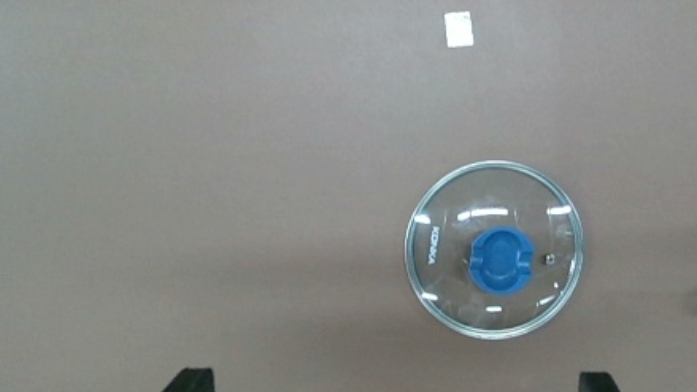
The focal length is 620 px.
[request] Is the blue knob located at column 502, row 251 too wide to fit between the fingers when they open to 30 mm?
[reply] yes
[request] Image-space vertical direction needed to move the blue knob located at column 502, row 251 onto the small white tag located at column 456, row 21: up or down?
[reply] up
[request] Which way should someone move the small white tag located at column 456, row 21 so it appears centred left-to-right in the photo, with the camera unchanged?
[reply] left
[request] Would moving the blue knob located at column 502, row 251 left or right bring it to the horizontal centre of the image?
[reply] left
